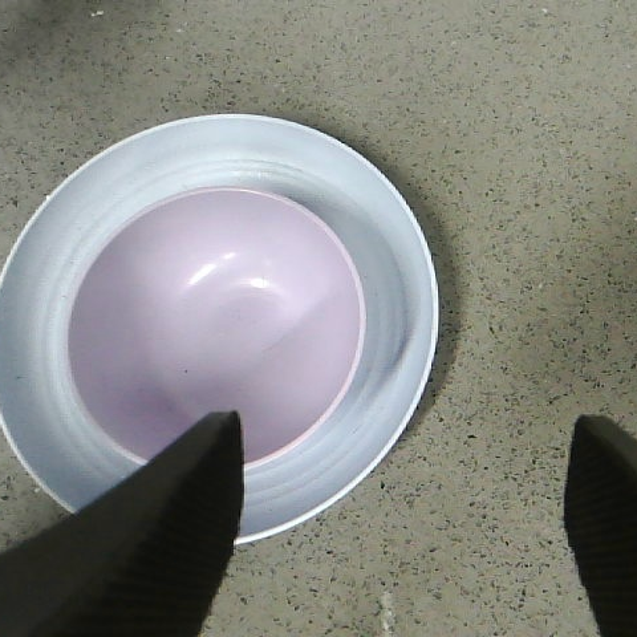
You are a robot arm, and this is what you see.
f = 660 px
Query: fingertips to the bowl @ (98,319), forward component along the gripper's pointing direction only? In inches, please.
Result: 7.4 inches
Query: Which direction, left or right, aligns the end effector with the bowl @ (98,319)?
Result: Left
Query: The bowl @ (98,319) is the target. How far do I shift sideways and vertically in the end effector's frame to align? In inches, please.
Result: Left: 5.7 inches, down: 2.0 inches
